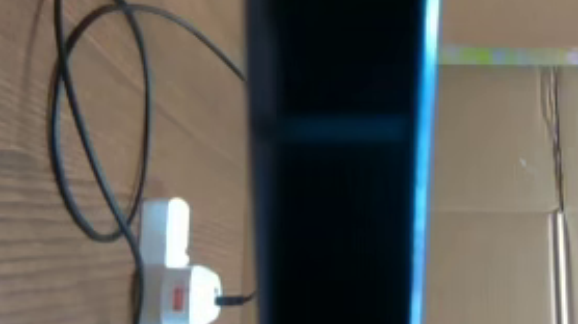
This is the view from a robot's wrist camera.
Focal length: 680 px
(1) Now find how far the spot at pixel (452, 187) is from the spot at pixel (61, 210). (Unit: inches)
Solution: 24.7 inches
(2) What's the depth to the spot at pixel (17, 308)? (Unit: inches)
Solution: 15.3 inches
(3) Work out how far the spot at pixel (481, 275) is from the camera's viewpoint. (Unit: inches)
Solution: 36.1 inches
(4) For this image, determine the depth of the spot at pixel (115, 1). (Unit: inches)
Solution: 20.2 inches
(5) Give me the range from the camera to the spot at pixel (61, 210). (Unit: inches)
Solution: 17.3 inches
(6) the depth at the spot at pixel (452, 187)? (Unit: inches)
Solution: 37.1 inches
